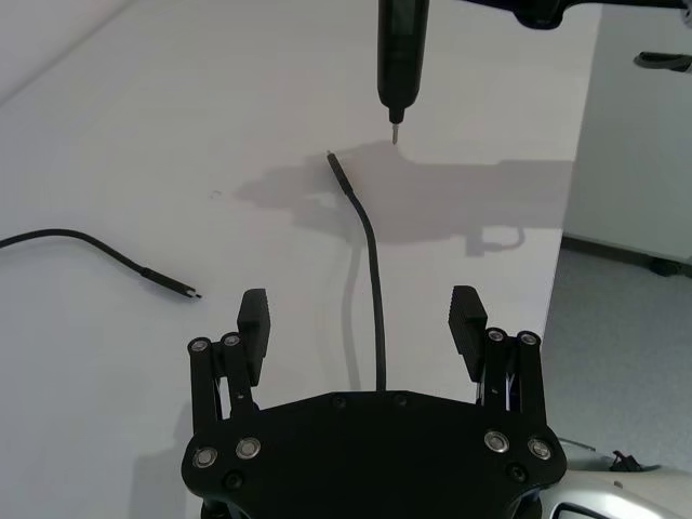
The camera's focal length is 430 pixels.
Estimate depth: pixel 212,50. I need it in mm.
443 millimeters
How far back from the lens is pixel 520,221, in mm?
298 millimeters
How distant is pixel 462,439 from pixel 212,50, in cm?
46.2 centimeters
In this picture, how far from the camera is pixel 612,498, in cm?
63.1 centimeters
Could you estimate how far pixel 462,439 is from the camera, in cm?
10.4 centimeters
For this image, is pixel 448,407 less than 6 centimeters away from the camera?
no
